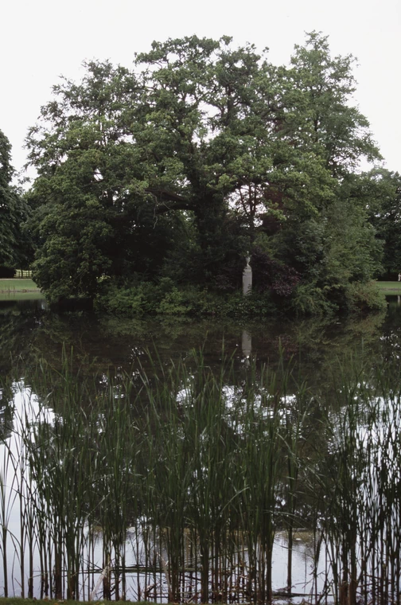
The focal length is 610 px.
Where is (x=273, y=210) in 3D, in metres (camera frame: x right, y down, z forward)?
(2.41, -3.04, 20.11)

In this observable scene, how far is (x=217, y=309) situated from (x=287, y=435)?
683 inches

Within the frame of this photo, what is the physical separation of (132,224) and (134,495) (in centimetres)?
2165

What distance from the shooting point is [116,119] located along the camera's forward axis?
22.8 metres

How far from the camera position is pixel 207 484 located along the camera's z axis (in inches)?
108

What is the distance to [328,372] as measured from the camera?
9.15m

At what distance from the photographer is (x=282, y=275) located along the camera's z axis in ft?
69.0

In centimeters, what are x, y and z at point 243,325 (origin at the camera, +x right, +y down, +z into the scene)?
(122, 66, 1709)

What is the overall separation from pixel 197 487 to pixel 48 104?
27259 millimetres

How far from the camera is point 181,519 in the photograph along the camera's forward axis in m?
2.74

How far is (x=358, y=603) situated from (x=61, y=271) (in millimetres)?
20665

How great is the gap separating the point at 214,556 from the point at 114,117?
859 inches

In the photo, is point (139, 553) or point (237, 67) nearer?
point (139, 553)

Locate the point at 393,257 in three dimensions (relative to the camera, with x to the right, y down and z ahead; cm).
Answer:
(1579, -368, 4972)

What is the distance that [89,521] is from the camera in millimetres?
2904

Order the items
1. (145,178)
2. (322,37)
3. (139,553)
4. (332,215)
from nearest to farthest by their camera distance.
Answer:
(139,553) → (145,178) → (332,215) → (322,37)

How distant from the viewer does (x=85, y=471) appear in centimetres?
292

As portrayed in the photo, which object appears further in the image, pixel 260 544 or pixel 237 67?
pixel 237 67

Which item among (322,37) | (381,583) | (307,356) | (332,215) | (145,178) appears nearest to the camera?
(381,583)

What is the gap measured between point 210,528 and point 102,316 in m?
17.4

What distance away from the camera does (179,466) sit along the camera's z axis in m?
2.80

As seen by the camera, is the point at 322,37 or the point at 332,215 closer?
the point at 332,215

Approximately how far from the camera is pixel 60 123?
27.4 metres
